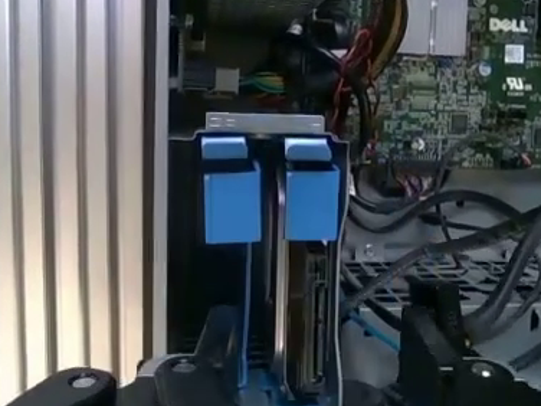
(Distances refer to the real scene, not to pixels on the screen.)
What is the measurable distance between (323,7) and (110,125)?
0.15 metres

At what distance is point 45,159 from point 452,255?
0.27 m

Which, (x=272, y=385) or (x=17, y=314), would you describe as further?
(x=17, y=314)

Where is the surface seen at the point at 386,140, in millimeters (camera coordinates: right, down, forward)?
(73, -39, 356)

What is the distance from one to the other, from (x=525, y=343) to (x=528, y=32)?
7.62 inches

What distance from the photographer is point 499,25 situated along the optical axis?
35.3cm

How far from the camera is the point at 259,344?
257 millimetres

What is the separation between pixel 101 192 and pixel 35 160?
0.146 ft

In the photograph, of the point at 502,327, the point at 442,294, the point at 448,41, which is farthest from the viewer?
the point at 448,41

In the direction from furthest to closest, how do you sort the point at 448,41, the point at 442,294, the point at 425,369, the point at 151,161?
the point at 448,41 > the point at 151,161 > the point at 442,294 > the point at 425,369

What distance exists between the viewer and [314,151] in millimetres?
208

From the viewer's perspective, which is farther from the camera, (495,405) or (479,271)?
(479,271)

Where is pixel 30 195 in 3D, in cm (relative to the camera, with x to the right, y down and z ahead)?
(-14.9, -0.5, 35.5)

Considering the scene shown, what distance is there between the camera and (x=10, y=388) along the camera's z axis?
371mm

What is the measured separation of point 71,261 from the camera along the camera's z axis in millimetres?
365

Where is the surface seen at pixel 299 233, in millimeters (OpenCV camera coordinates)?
(11, 11, 217)

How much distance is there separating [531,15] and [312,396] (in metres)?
0.28

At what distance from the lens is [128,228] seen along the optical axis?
368mm

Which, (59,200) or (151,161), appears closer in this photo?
(151,161)

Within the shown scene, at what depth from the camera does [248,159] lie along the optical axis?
218 millimetres

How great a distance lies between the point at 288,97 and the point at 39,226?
183 millimetres

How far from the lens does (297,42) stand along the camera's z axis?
0.949 feet

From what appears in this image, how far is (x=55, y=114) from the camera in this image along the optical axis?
35.1cm
